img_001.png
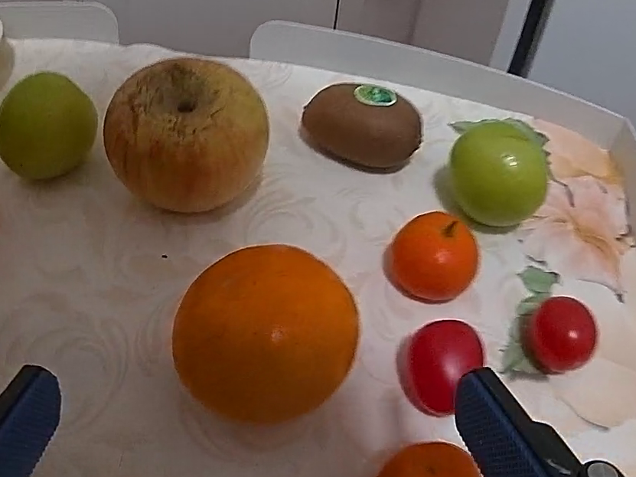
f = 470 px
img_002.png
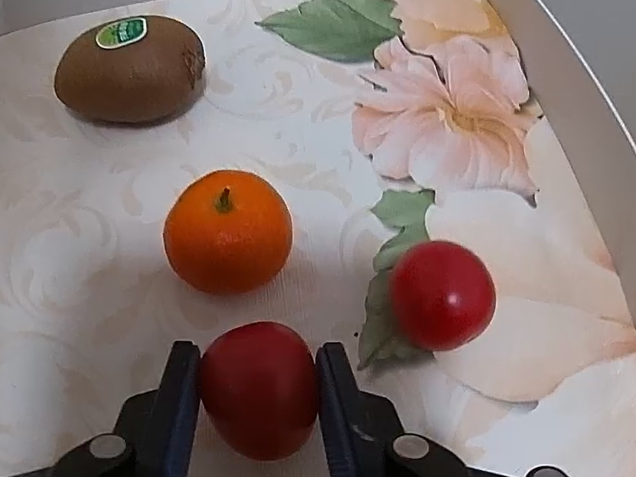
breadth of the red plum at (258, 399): 0.030 metres
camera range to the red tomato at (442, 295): 0.120 metres
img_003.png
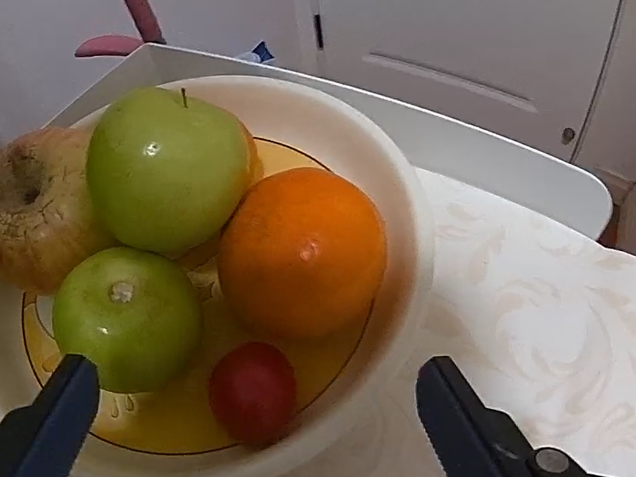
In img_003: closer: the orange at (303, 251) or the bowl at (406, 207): the orange
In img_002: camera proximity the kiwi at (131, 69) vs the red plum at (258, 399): the red plum
